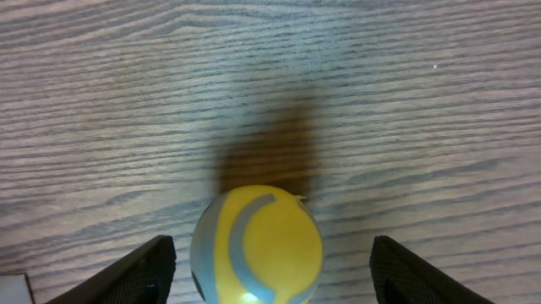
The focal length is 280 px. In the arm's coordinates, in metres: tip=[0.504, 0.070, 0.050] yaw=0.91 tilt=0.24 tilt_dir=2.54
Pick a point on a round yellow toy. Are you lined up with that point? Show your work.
Round yellow toy: at (256, 249)
Spot straight below the gripper: (267, 248)
Error right in the image ≈ -0.004 m
Error up in the image ≈ 0.000 m
Image right, in the arm's axes = (cos(yaw), sin(yaw)) = (cos(0.91), sin(0.91)) = (0.614, 0.790)
Image up, in the arm's axes = (-sin(yaw), cos(yaw)) = (-0.790, 0.614)
Move = error right · image right + error up · image up = -0.004 · (0.614, 0.790) + 0.000 · (-0.790, 0.614) = (-0.002, -0.003) m
New position = tip + move = (0.504, 0.070) + (-0.002, -0.003) = (0.502, 0.067) m
Distance to move = √((-0.002)² + (-0.003)²) = 0.004 m
Lined up (within 0.02 m)? 0.004 < 0.02, so yes
